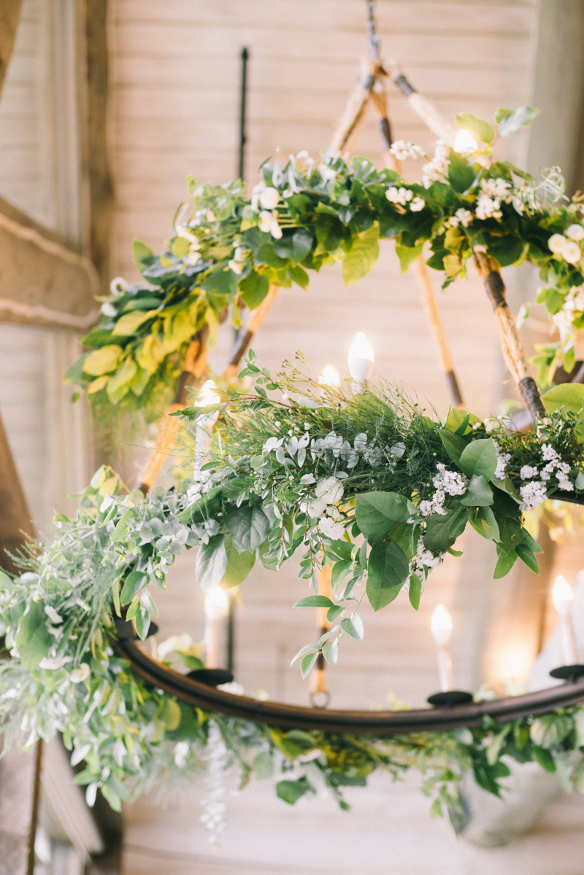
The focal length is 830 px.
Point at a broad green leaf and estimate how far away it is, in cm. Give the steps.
Location: (385, 574)
Opposite edges: (378, 609), (392, 542)
Span in the image = sqrt((392 - 378)^2 + (609 - 542)^2) = 68 px
True span ≈ 9.0 cm
Depth = focal length * true span / span in the image = 830 * 9.0 / 68 = 109.9 cm
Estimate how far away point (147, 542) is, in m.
1.170
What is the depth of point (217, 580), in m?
1.147
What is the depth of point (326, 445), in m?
1.103
